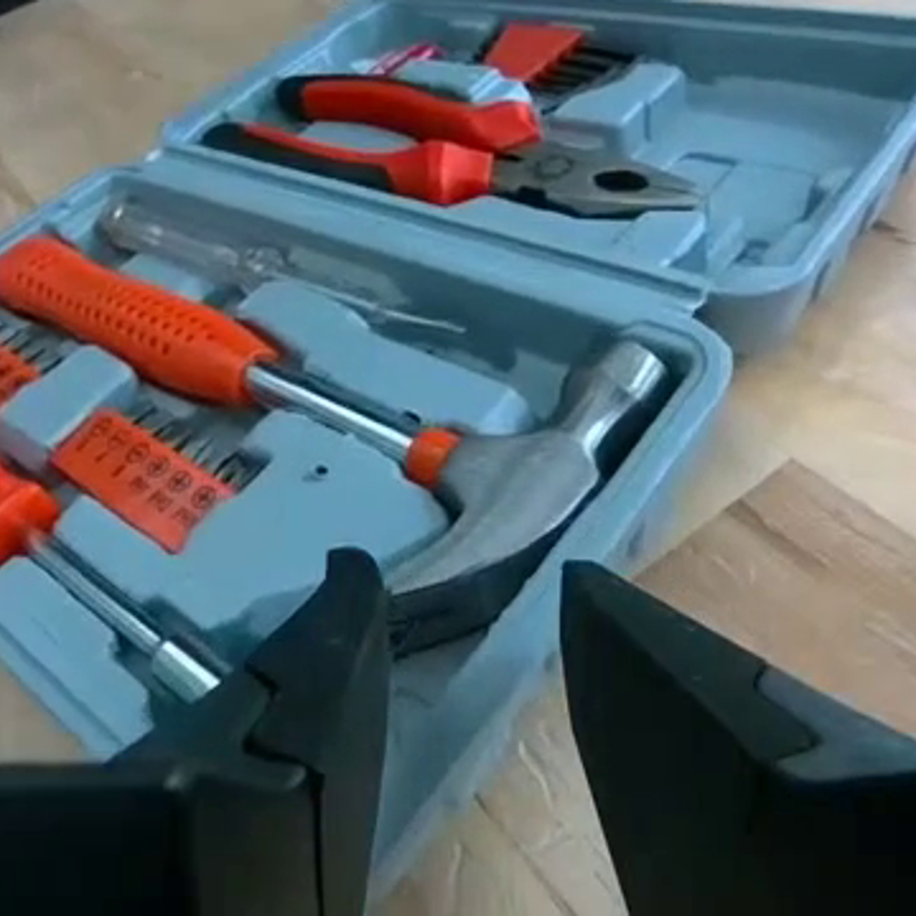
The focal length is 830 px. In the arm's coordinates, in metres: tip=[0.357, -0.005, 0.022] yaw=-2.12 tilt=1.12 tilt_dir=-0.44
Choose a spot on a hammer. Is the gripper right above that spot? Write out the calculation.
Hammer: pixel (482, 510)
Spot straight below the gripper: (501, 646)
Offset right in the picture ≈ -0.001 m
Offset up in the picture ≈ 0.025 m
Picture right, in the arm's axes = (cos(yaw), sin(yaw)) = (cos(-2.12), sin(-2.12)) = (-0.522, -0.853)
Picture up, in the arm's axes = (-sin(yaw), cos(yaw)) = (0.853, -0.522)
Move = offset right * picture right + offset up * picture up = -0.001 * (-0.522, -0.853) + 0.025 * (0.853, -0.522) = (0.022, -0.012) m
Goal = tip + move = (0.357, -0.005) + (0.022, -0.012) = (0.379, -0.017) m
Distance to move = sqrt(0.022^2 + (-0.012)^2) = 0.025 m
Lined up (within 0.02 m)? 0.025 >= 0.02, so no
